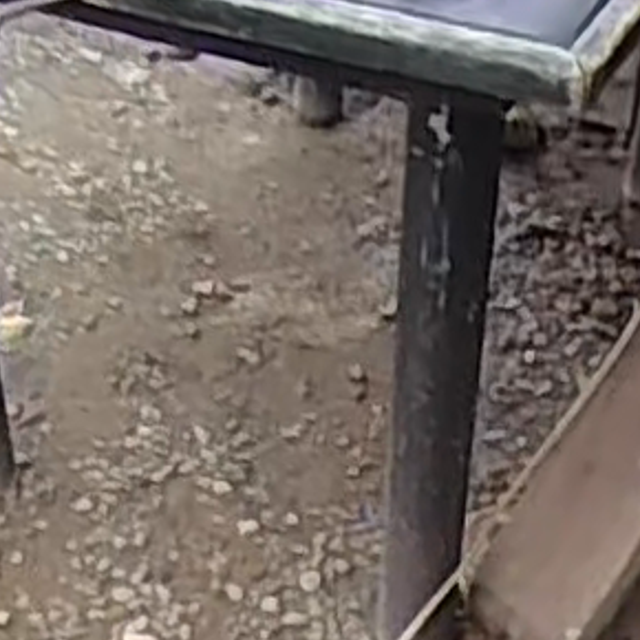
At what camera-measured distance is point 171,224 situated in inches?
88.04

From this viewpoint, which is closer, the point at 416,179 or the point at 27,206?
the point at 416,179

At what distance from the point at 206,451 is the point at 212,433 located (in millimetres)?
36

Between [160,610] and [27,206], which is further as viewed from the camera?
[27,206]

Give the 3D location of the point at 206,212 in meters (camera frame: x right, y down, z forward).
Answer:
(-0.174, -0.164, 2.277)

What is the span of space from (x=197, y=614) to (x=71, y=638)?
0.469ft

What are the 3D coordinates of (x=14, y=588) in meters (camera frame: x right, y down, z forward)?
(-0.352, 0.310, 1.696)

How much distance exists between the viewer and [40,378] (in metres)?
1.95

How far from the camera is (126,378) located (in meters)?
1.98

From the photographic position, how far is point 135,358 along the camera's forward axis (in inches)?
79.12

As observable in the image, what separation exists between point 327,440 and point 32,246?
565 mm

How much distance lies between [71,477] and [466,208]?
76.4 centimetres

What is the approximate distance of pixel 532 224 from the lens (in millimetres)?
2302

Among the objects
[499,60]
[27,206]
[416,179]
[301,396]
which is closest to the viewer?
[499,60]

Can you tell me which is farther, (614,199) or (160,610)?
(614,199)

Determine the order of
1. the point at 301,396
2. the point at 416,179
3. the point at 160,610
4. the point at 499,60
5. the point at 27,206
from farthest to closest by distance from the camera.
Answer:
1. the point at 27,206
2. the point at 301,396
3. the point at 160,610
4. the point at 416,179
5. the point at 499,60

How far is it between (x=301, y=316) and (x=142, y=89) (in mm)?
604

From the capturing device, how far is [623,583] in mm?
1576

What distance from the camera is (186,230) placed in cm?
223.4

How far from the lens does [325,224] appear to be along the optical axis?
2.25m

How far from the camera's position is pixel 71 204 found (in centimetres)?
227.4

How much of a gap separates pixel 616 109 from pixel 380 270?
0.63m

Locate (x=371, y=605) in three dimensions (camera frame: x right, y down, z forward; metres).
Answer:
(0.060, 0.330, 1.686)
